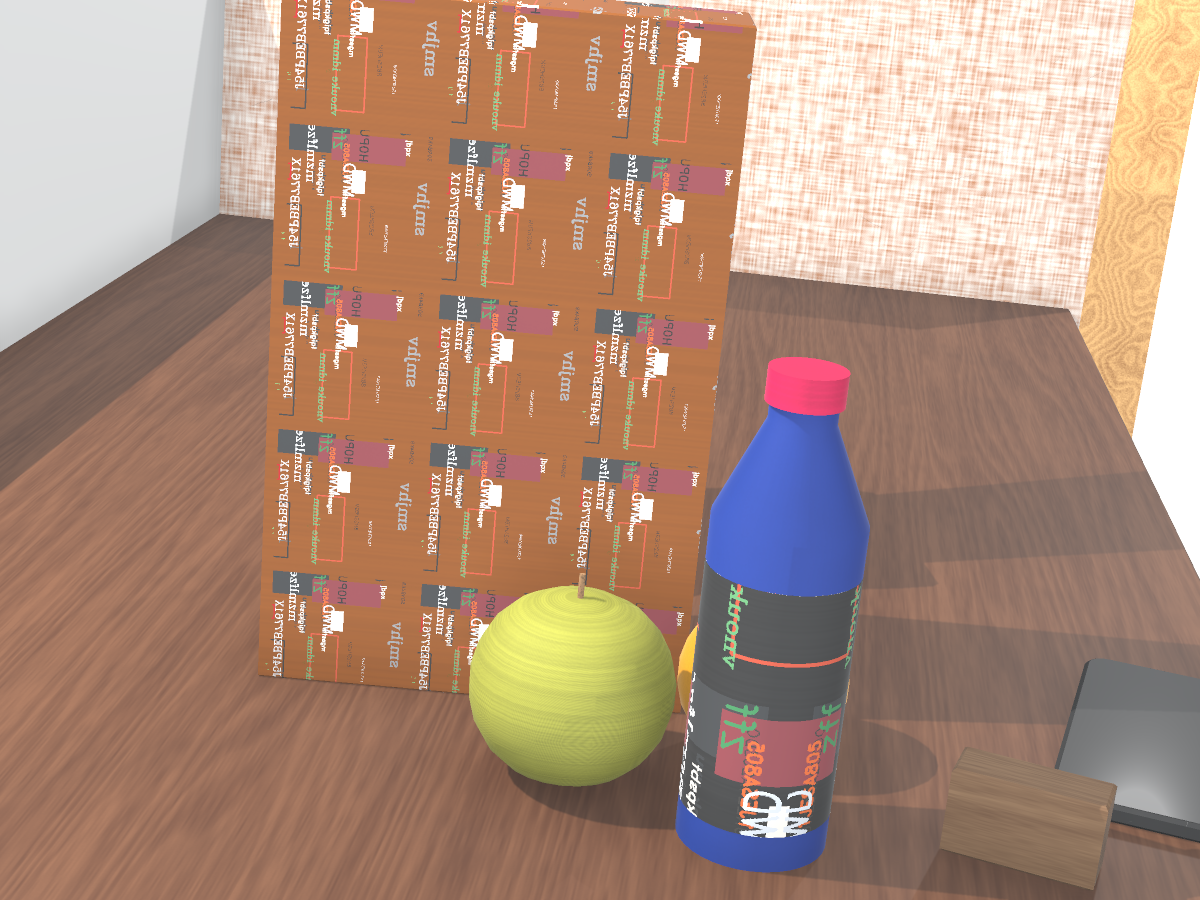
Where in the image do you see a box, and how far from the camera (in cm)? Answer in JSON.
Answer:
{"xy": [491, 319], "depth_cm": 80.2}

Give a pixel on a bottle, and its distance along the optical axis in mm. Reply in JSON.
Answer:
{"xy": [775, 633], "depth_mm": 704}

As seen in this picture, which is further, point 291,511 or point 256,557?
point 256,557

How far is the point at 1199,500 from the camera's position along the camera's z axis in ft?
7.661

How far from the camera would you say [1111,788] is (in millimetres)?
747

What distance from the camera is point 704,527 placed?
1.085 m

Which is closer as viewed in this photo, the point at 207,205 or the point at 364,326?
the point at 364,326

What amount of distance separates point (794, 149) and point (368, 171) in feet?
3.047

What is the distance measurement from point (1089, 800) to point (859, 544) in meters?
0.138

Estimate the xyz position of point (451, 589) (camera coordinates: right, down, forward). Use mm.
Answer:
(-65, 61, 841)

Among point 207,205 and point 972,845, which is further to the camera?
point 207,205

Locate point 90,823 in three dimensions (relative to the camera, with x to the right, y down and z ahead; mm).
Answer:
(-192, 140, 726)

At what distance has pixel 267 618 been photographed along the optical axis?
33.36 inches

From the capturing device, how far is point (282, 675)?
856 millimetres

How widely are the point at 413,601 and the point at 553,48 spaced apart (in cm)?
24.7

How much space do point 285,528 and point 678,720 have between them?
0.192m

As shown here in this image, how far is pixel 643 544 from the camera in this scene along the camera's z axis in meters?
0.832

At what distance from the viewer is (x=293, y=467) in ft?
2.706

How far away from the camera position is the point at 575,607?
76.6cm
